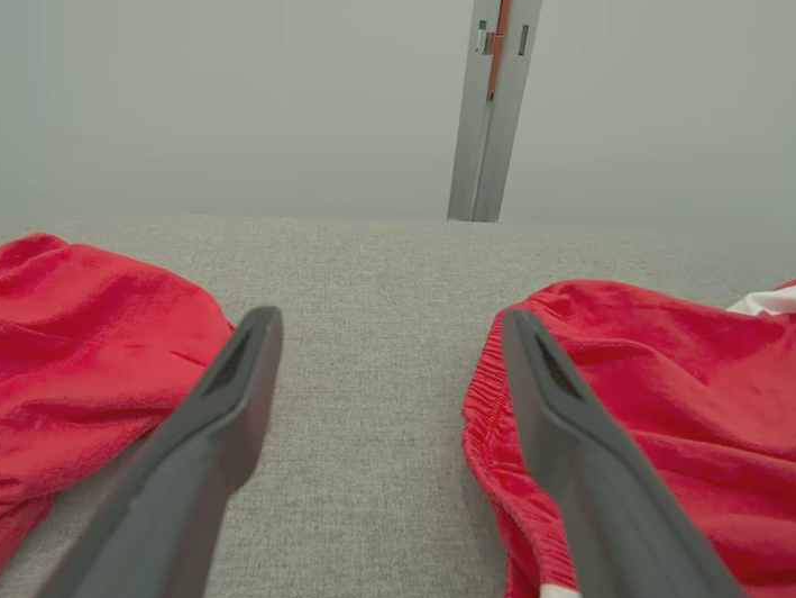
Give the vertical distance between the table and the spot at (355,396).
It's 0.0 cm up.
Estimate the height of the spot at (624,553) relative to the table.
Its height is 13.6 cm.
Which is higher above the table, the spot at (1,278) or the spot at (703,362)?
It's the spot at (1,278).
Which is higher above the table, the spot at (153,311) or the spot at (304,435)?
The spot at (153,311) is higher.
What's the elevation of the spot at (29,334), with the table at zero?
It's 4.2 cm up.
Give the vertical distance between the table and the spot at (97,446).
It's 2.9 cm up.
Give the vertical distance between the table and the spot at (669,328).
Its height is 3.3 cm.
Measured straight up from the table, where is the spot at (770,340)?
It's 2.9 cm up.
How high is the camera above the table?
It's 19.6 cm up.
